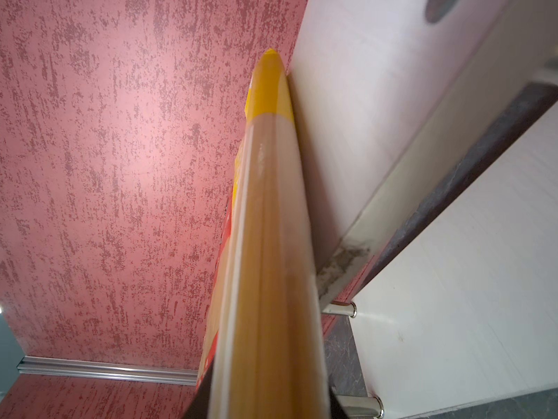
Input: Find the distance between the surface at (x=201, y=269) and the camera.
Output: 585 millimeters.
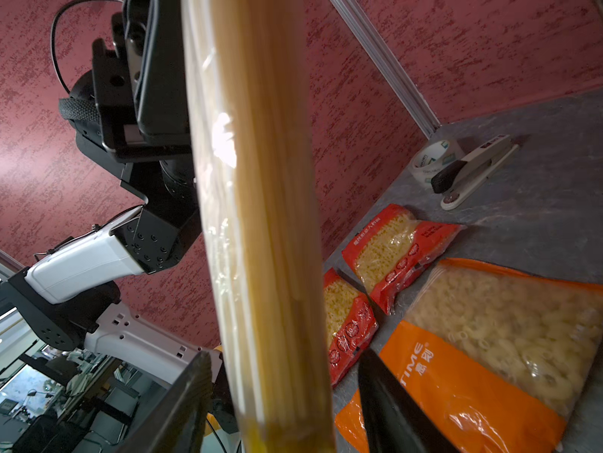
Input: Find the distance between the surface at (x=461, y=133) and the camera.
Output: 649 millimeters.
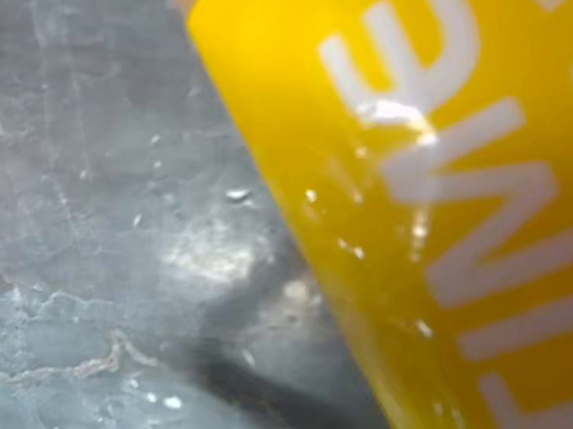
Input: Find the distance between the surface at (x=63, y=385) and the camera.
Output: 130 millimeters.
